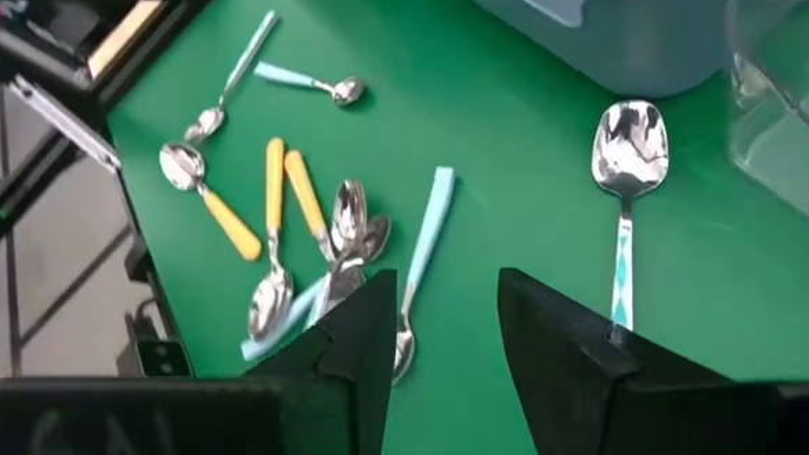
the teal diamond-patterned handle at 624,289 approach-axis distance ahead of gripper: 0.117 m.
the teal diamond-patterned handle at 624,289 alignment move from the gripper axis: Right 0.110 m, down 0.071 m.
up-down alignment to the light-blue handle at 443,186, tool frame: Down 0.042 m.
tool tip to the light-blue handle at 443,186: 0.215 m.
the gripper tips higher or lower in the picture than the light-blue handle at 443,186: Lower.
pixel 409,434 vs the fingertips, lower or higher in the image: Lower.
